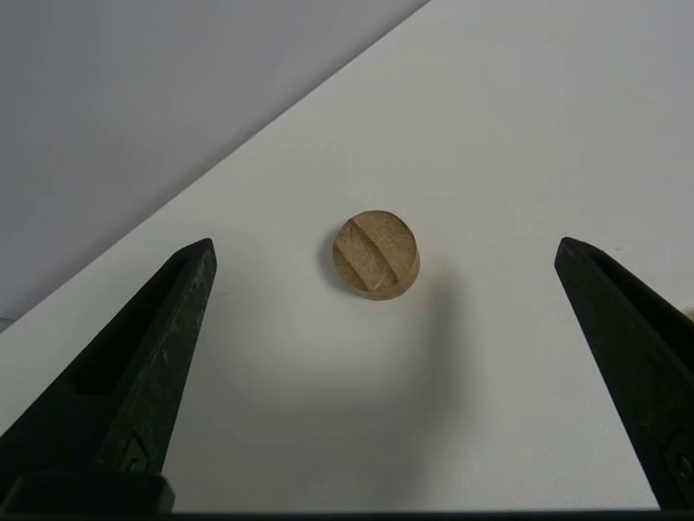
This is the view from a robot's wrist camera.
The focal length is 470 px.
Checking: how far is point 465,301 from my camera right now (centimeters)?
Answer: It's roughly 18.7 cm from the lens.
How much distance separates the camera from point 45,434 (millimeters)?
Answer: I'd say 65 mm.
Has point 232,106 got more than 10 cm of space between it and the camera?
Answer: Yes
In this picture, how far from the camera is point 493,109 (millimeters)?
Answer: Roughly 202 mm from the viewpoint.
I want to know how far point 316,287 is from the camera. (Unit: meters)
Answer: Estimated at 0.198 m.
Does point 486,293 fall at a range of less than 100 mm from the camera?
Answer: No
